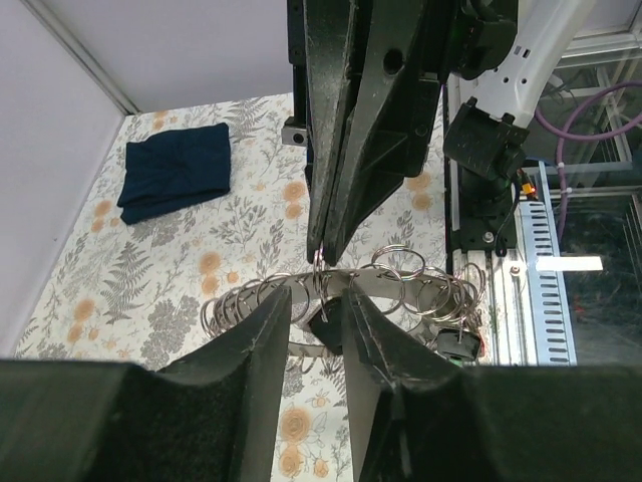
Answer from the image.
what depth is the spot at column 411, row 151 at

19.3 cm

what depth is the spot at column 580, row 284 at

46.8 cm

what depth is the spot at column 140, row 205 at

71.8 cm

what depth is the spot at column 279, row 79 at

81.5 cm

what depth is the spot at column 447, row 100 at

66.2 cm

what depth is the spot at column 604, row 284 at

46.0 cm

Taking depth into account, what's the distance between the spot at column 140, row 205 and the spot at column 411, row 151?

64.9 cm

